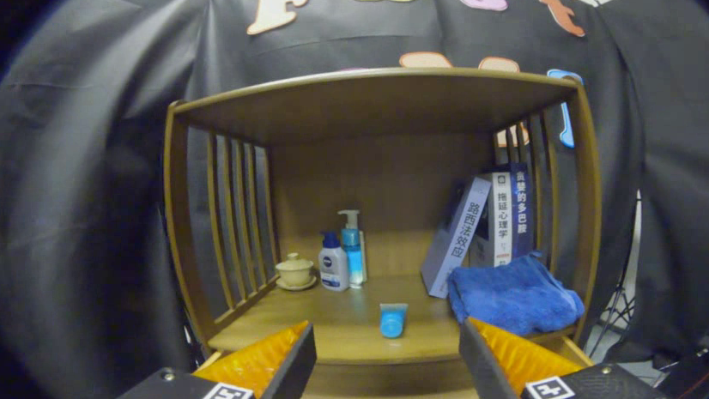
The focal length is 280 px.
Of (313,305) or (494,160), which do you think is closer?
(313,305)

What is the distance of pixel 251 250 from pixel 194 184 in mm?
390

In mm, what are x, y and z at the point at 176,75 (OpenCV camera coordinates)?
(-577, -456, 670)

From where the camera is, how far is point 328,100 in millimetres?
374

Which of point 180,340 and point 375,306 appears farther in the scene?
point 180,340

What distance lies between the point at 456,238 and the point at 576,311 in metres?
0.251

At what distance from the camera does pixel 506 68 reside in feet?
2.167

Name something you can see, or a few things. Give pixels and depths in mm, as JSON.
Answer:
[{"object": "folded blue towel", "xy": [516, 297], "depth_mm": 306}, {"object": "tripod", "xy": [617, 311], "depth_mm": 733}, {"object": "small lidded cup", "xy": [295, 270], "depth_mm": 562}, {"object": "small blue tube", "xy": [391, 321], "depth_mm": 349}]

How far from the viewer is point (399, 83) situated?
1.045 feet

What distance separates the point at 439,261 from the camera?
19.35 inches

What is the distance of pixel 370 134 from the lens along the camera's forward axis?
61.5 centimetres

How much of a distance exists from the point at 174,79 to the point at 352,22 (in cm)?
58.3

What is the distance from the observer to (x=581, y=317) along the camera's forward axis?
247 mm

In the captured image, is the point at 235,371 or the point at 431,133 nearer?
the point at 235,371

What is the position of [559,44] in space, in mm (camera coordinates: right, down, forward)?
(692, -670, 645)

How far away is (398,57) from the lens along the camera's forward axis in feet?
2.261

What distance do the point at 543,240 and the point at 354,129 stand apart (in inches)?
17.05

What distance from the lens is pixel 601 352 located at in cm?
71.1
